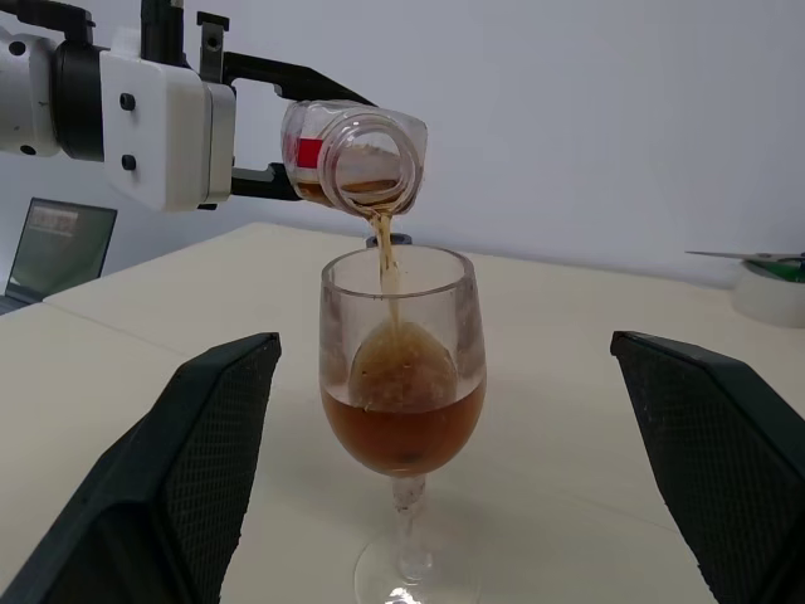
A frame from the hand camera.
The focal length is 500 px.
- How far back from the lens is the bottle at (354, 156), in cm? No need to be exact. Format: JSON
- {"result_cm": 19}
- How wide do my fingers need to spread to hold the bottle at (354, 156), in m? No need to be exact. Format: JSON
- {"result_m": 0.06}
